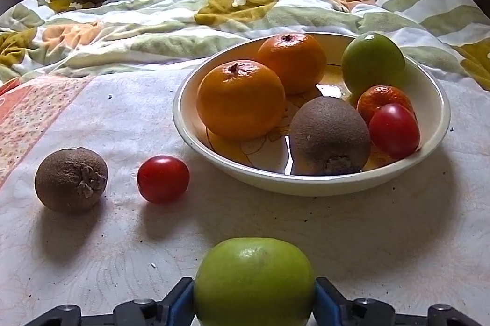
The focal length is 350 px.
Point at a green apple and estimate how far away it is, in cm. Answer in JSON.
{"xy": [255, 294], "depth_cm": 11.6}
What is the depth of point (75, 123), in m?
0.32
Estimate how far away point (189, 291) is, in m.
0.13
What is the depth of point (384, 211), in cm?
20.2
